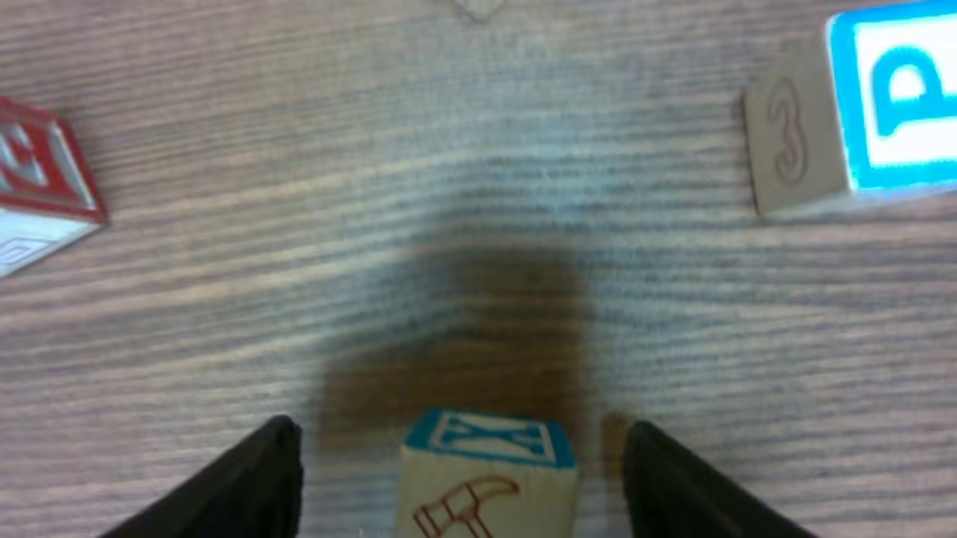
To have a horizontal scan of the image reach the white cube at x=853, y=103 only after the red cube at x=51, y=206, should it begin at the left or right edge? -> left
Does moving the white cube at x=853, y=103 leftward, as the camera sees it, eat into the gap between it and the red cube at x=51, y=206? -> yes
